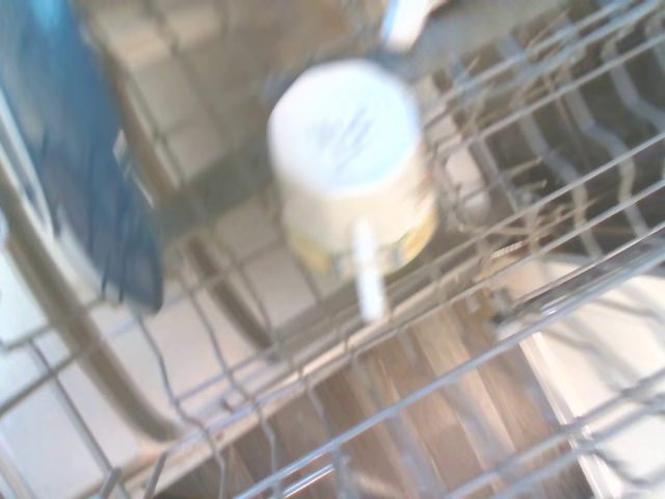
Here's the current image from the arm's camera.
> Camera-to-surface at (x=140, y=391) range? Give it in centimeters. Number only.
49.6
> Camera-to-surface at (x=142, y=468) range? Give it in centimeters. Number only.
49.3
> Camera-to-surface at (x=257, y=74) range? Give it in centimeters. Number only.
47.0
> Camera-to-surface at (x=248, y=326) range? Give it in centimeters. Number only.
52.9
